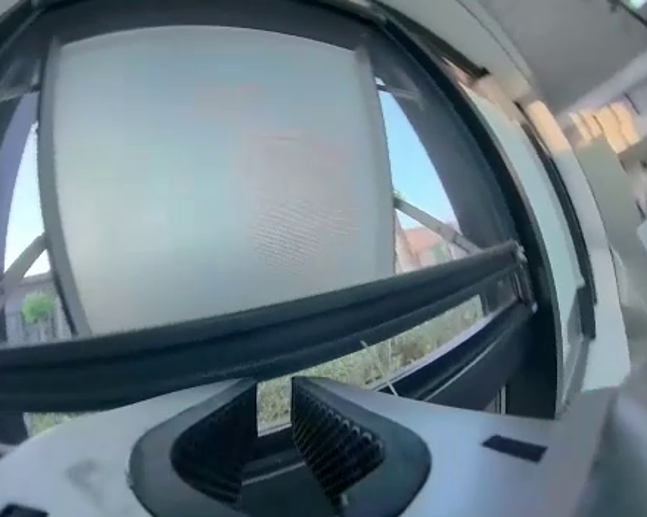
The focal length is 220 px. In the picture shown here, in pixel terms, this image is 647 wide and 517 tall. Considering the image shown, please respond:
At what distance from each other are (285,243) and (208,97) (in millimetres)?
352

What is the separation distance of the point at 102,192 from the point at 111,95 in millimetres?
202

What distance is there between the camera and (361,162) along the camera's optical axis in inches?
22.53

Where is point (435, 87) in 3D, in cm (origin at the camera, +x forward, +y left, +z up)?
(42.0, -26.2, 37.1)

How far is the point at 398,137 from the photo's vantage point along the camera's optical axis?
565 mm

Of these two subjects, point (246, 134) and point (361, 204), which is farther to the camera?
point (361, 204)

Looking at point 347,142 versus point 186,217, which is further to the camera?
point 347,142

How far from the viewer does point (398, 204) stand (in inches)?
23.38

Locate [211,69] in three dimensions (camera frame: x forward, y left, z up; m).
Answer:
(0.350, 0.210, 0.404)

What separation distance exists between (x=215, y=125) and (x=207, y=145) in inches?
1.80

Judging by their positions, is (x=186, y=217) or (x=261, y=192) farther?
(x=261, y=192)

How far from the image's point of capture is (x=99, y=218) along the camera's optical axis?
0.28 metres

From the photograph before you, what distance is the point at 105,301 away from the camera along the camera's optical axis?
295 mm

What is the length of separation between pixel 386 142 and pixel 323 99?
20.1cm

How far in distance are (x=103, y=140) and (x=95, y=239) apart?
0.19 metres

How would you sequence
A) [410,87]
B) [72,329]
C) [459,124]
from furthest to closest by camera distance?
[410,87] > [459,124] > [72,329]

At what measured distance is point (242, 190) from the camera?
1.388 feet

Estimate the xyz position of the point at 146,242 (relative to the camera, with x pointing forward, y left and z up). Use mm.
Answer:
(332, 326, 35)

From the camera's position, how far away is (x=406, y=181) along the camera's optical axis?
1.903 feet

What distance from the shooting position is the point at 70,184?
0.24 metres

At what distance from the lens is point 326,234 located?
53.8 centimetres

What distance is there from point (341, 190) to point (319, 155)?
0.329 ft

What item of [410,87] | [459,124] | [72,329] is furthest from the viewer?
[410,87]
